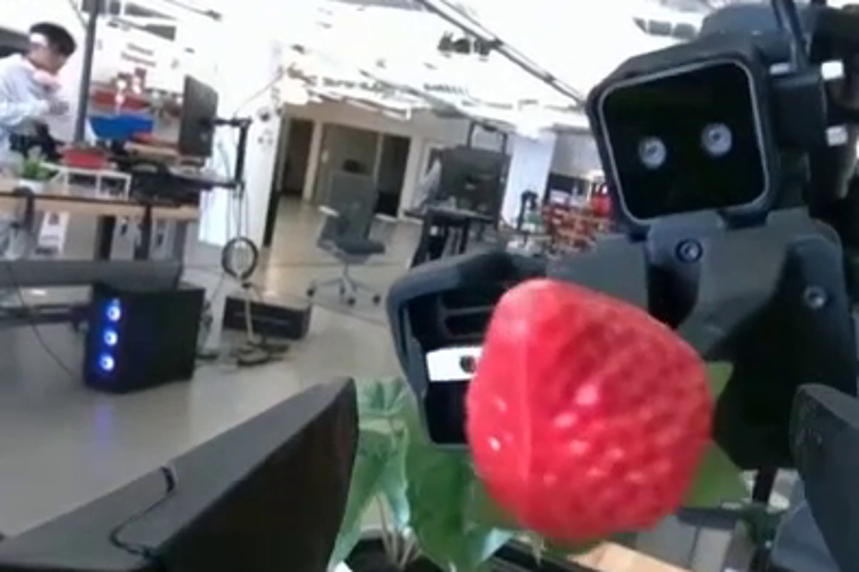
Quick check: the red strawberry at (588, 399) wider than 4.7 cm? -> No
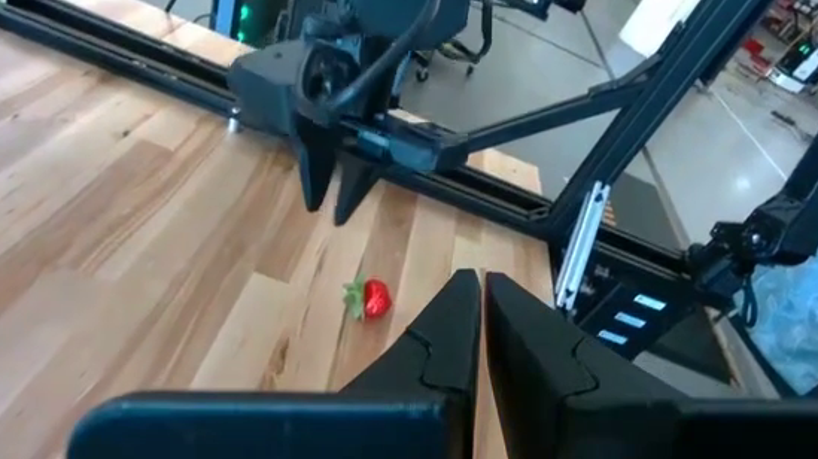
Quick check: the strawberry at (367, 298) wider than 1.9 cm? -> Yes
